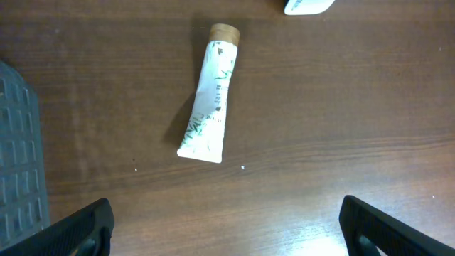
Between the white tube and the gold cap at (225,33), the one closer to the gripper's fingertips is the white tube.
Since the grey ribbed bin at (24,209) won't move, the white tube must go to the left in the image to meet it.
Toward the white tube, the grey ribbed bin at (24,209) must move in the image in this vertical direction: up.
